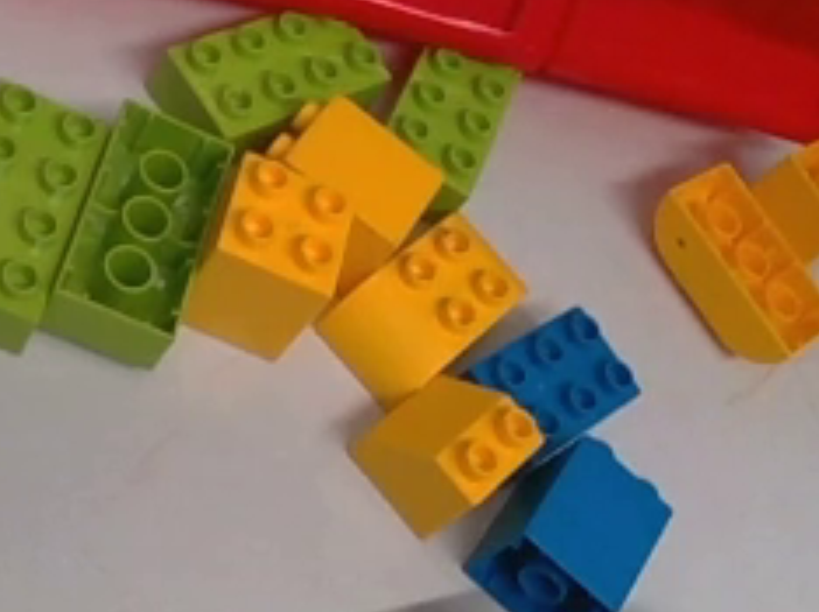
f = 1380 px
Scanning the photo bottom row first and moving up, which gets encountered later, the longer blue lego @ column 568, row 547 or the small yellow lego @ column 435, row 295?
the small yellow lego
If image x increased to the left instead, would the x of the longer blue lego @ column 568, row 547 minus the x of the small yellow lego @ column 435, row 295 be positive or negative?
negative
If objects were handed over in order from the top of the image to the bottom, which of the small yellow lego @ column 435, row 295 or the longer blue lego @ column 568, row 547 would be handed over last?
the longer blue lego
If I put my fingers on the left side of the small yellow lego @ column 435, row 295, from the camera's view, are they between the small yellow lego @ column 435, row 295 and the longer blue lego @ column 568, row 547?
no
